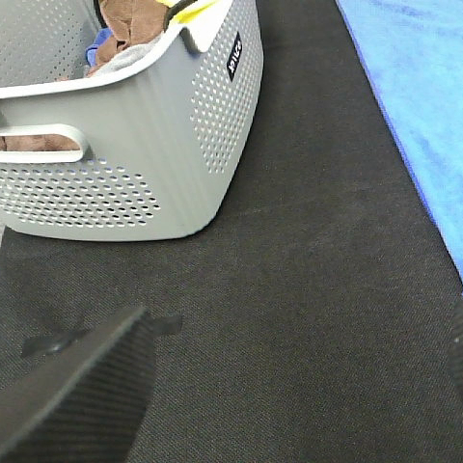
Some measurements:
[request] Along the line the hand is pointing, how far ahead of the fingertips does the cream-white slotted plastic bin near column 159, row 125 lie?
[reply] 24.5 cm
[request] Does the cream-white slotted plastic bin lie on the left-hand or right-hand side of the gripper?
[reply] left
